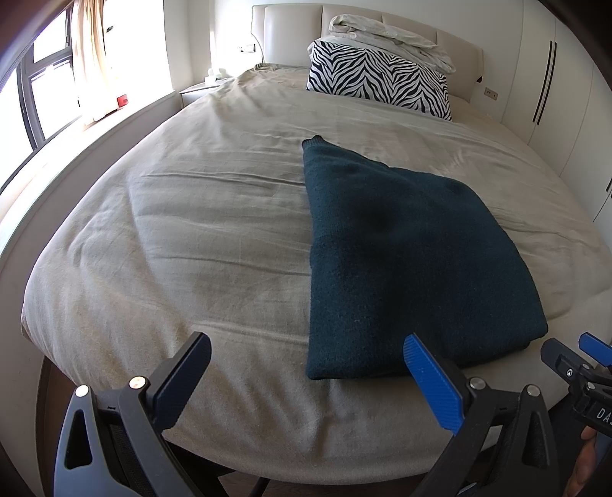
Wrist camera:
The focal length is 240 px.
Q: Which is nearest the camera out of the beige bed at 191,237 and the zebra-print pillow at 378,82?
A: beige bed
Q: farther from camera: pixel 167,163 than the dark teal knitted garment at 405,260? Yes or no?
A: Yes.
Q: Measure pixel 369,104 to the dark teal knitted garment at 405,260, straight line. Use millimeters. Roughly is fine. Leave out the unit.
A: 665
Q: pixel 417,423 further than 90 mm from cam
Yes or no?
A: Yes.
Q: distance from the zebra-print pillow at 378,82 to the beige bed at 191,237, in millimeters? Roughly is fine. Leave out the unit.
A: 852
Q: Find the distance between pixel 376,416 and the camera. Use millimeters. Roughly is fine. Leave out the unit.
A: 128
